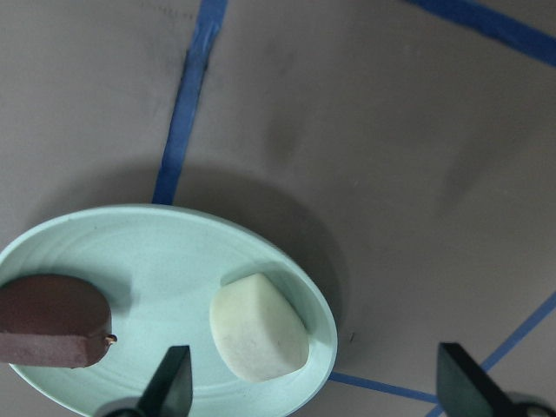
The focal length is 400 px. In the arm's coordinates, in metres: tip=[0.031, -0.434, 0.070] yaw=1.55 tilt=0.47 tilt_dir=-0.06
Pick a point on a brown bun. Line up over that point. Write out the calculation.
Brown bun: pixel (52, 321)
Spot straight below the gripper: (306, 274)
Error right in the image ≈ -0.129 m
Error up in the image ≈ -0.022 m
Image right, in the arm's axes = (cos(yaw), sin(yaw)) = (cos(1.55), sin(1.55)) = (0.021, 1.000)
Image up, in the arm's axes = (-sin(yaw), cos(yaw)) = (-1.000, 0.021)
Move = error right · image right + error up · image up = -0.129 · (0.021, 1.000) + (-0.022) · (-1.000, 0.021) = (0.019, -0.129) m
New position = tip + move = (0.031, -0.434) + (0.019, -0.129) = (0.050, -0.563) m
Length of the move = √(0.019² + (-0.129)²) = 0.130 m
Lined up before moving (within 0.02 m)? 0.130 ≥ 0.02, so no
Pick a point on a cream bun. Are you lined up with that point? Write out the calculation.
Cream bun: pixel (259, 327)
Spot straight below the gripper: (306, 274)
Error right in the image ≈ -0.024 m
Error up in the image ≈ -0.033 m
Image right, in the arm's axes = (cos(yaw), sin(yaw)) = (cos(1.55), sin(1.55)) = (0.021, 1.000)
Image up, in the arm's axes = (-sin(yaw), cos(yaw)) = (-1.000, 0.021)
Move = error right · image right + error up · image up = -0.024 · (0.021, 1.000) + (-0.033) · (-1.000, 0.021) = (0.032, -0.025) m
New position = tip + move = (0.031, -0.434) + (0.032, -0.025) = (0.063, -0.459) m
Length of the move = √(0.032² + (-0.025)²) = 0.041 m
Lined up (within 0.02 m)? 0.041 ≥ 0.02, so no
